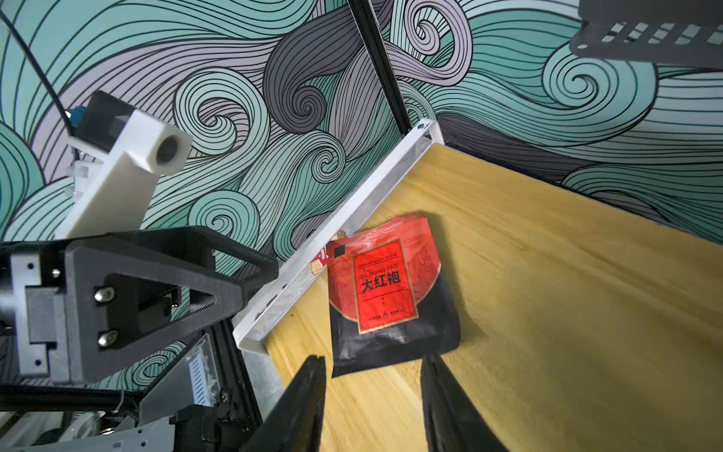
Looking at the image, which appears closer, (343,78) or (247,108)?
(247,108)

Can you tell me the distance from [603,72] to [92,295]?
21.36 inches

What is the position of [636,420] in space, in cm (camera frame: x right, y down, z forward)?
(10.2, 7.0, 9.6)

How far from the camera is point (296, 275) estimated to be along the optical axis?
177 mm

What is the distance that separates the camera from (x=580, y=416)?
10.3cm

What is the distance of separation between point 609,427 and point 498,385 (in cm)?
3.9

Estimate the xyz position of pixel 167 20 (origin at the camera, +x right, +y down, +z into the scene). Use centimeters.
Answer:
(-31.9, -29.8, 40.0)

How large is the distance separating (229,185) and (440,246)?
1.803 feet

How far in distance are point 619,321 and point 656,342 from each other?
0.040 ft

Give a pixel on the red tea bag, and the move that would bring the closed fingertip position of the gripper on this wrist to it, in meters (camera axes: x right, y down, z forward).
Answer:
(385, 289), offset (0.010, -0.011, 0.065)

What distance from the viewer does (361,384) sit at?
14.2 centimetres

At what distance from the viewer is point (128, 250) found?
0.443 ft

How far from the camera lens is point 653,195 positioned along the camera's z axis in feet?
1.30

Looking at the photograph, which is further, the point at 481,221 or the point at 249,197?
the point at 249,197

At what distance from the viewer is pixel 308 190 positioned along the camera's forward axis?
2.296 feet

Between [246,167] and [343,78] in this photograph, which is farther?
[343,78]

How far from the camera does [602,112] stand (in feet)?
1.21

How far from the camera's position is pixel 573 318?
0.12 m
